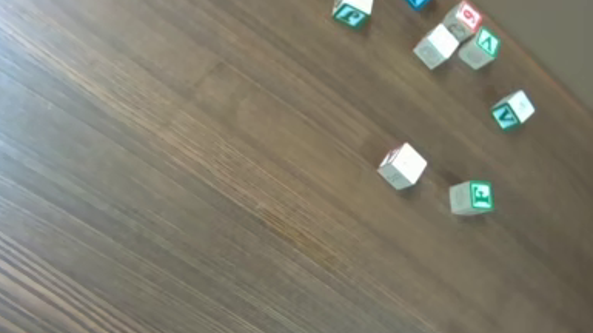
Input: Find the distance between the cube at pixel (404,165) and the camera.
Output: Approximately 48.1 centimetres.
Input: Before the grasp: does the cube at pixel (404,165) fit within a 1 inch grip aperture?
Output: No.
